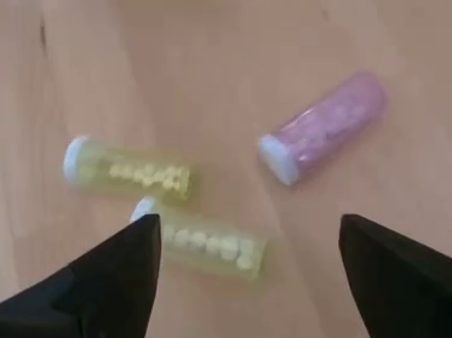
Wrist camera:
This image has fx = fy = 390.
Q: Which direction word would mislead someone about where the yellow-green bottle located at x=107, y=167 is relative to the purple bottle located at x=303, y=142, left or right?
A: Right
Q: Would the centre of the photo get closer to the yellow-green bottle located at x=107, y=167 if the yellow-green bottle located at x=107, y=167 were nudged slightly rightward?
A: Yes
